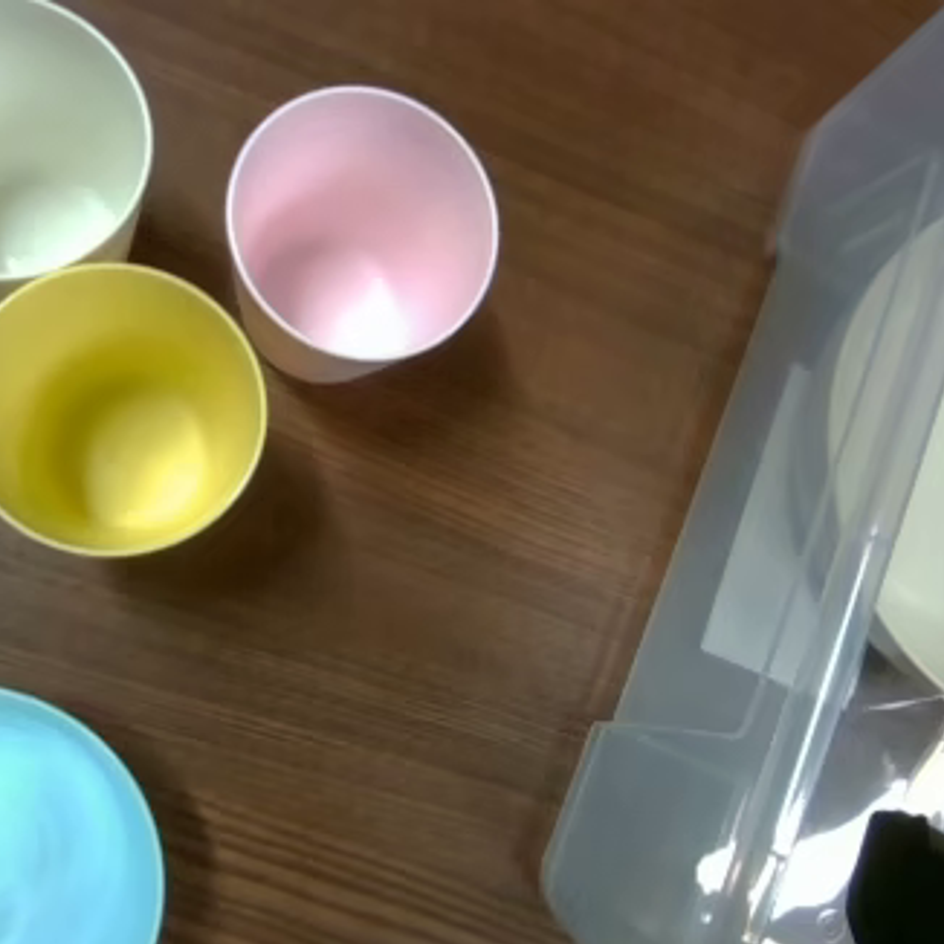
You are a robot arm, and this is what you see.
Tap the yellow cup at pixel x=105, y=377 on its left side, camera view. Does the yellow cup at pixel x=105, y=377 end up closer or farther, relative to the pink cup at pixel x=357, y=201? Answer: closer
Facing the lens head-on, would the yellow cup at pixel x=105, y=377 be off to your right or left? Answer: right
